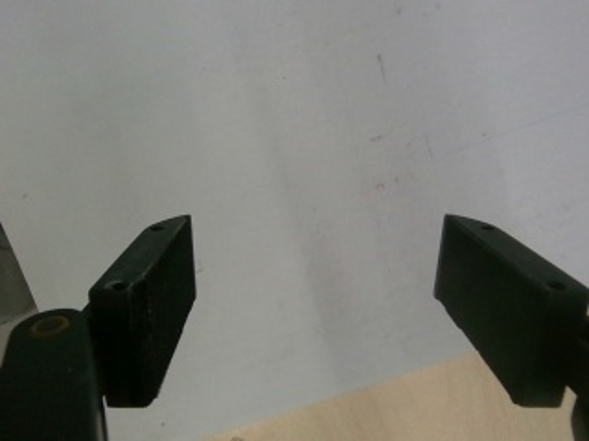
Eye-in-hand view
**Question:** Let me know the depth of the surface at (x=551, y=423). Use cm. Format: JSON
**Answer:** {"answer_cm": 26.0}

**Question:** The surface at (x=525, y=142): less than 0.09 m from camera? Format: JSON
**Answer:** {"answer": false}

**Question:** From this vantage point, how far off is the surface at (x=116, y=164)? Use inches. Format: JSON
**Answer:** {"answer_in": 8.8}

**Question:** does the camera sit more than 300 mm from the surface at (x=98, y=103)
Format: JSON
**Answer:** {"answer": false}

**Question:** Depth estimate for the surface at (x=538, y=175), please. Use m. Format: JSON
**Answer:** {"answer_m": 0.237}

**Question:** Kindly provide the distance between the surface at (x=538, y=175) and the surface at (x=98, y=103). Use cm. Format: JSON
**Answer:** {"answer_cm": 25.5}

